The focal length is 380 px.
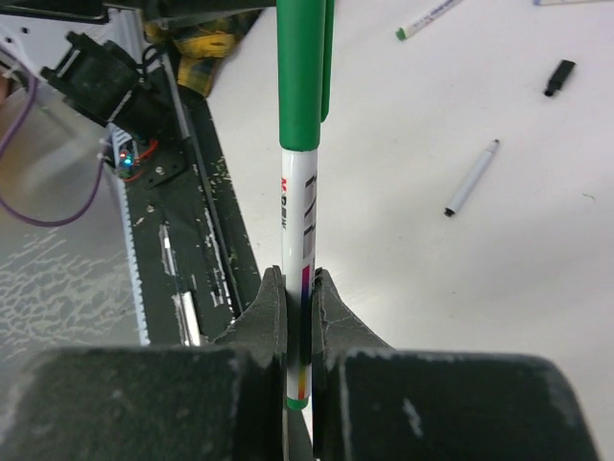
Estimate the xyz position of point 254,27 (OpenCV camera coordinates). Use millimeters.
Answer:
(-73, -287, 522)

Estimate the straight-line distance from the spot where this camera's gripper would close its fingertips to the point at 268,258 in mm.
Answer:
262

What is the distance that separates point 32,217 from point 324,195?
48.4cm

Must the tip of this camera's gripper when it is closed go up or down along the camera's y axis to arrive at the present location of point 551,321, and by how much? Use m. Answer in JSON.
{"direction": "down", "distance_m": 0.055}

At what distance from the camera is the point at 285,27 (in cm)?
8.4

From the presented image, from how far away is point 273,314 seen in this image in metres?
0.097

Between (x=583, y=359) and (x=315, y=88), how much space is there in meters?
0.313

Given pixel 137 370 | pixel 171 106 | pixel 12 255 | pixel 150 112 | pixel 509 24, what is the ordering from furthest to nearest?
1. pixel 12 255
2. pixel 171 106
3. pixel 150 112
4. pixel 509 24
5. pixel 137 370

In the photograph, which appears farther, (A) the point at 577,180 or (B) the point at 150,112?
(B) the point at 150,112

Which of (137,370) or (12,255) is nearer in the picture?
(137,370)

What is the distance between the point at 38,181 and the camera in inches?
23.81

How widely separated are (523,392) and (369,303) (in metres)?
0.329

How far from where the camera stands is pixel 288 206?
0.105 meters

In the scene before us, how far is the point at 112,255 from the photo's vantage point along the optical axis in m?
0.492

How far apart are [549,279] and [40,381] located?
35.2cm

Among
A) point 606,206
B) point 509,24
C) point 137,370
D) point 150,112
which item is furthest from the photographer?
point 150,112

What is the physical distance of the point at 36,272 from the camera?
1.768ft

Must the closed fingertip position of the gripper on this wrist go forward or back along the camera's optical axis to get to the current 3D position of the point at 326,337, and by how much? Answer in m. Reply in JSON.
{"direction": "back", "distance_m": 0.068}

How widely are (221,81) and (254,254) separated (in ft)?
0.858

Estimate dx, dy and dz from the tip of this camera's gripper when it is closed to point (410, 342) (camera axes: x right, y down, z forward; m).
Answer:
(0.093, 0.081, 0.182)

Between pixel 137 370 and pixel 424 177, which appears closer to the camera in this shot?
pixel 137 370

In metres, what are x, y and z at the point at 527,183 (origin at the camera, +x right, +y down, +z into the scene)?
(0.197, -0.043, 0.332)

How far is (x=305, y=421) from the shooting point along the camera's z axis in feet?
0.364

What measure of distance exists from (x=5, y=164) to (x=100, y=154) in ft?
0.818

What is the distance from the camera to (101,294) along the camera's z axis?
1.572 ft

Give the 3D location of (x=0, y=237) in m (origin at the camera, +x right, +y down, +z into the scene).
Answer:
(-0.493, 0.010, 0.597)

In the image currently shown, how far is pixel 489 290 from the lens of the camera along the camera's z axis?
0.319 metres
